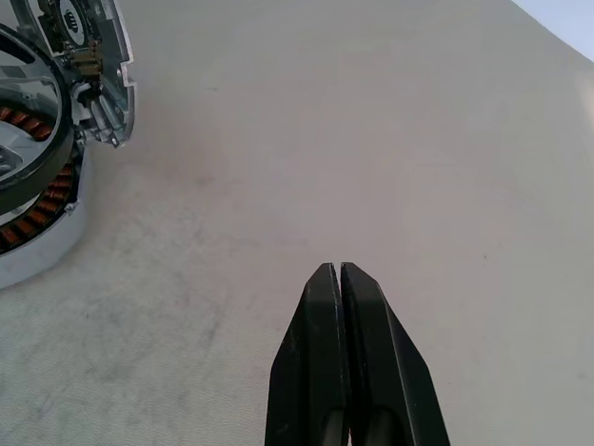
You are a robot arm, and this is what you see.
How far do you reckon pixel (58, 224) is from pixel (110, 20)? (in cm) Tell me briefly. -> Just about 8.3 centimeters.
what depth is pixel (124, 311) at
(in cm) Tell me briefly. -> 17.2 centimeters, roughly.
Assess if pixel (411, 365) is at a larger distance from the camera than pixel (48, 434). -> No
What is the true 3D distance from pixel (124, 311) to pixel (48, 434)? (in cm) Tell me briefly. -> Estimated: 5.2 centimeters.
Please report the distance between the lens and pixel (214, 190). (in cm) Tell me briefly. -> About 20.9 centimeters from the camera.
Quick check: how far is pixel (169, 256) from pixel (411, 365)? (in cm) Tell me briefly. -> Somewhere around 14.7 centimeters.
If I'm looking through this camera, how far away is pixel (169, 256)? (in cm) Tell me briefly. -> Depth: 18.8 centimeters.
